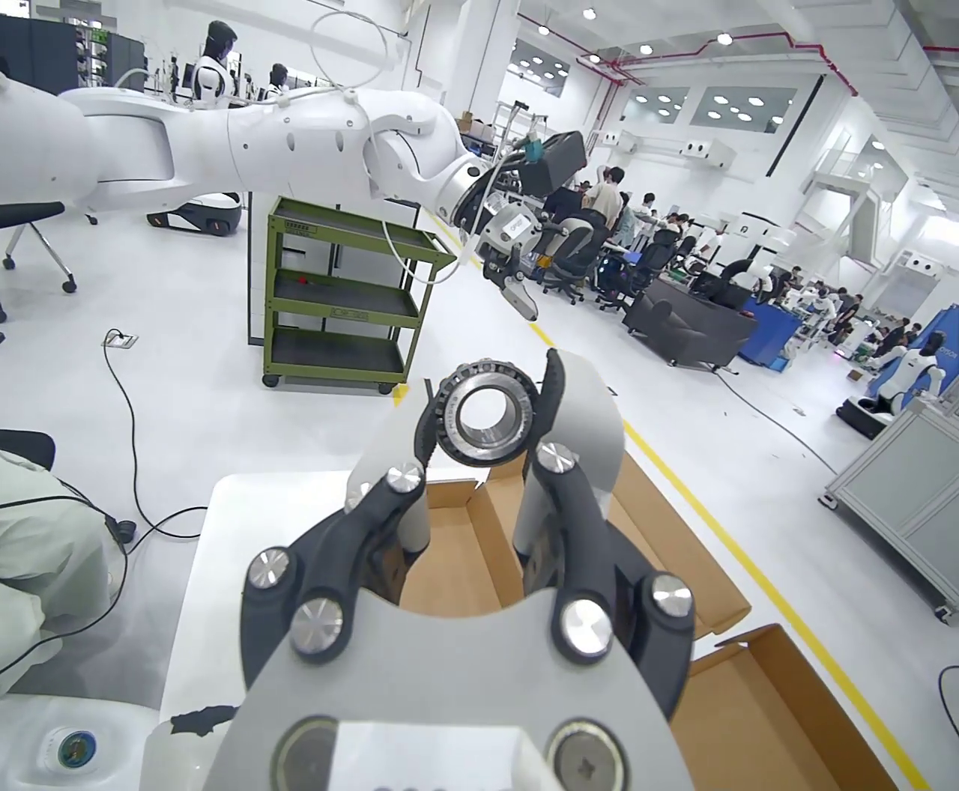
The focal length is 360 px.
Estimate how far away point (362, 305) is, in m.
1.500
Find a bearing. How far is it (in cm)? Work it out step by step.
Location: (485, 449)
Opposite edges: (473, 467), (494, 360)
Size in pixels = √((494 - 473)² + (467 - 360)²) = 109 px
True size ≈ 3.6 cm
Depth = focal length · true size / size in pixels = 360 · 3.6 / 109 = 11.9 cm
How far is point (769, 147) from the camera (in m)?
4.310
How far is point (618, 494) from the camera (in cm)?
59.1
